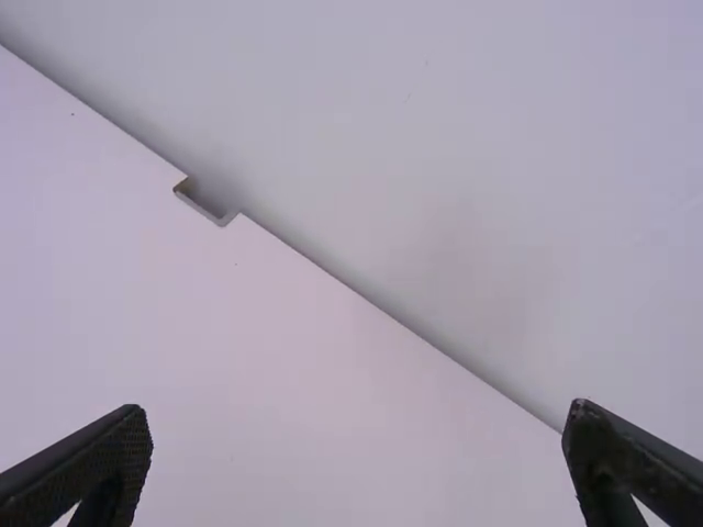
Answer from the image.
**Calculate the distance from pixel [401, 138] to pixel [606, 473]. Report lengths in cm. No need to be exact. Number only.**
31

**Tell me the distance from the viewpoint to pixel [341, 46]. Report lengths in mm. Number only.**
331

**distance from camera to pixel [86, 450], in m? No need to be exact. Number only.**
0.07

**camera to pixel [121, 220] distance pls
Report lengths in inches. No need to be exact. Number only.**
15

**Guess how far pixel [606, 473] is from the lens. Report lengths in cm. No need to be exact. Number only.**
8

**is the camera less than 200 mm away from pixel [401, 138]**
No.

